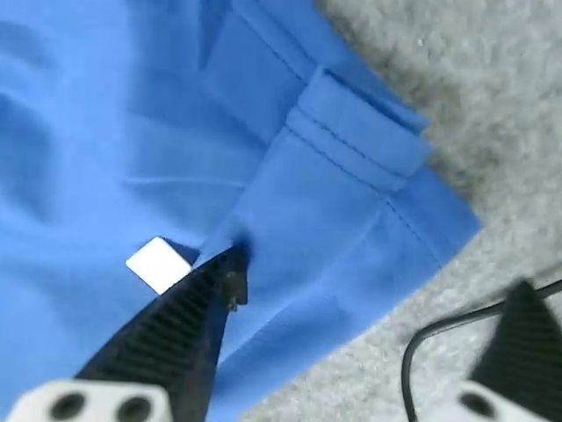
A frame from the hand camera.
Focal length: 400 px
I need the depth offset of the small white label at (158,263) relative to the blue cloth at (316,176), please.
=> The small white label at (158,263) is 2.2 centimeters farther back.
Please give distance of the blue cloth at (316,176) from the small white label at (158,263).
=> About 6.9 centimeters apart.
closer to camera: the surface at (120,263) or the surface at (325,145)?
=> The surface at (325,145) is closest.
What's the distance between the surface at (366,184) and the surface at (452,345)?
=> My estimate is 8.3 centimeters.
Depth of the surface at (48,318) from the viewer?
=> Roughly 16.8 centimeters.
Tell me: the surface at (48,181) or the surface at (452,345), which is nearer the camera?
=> The surface at (48,181) is closer to the camera.
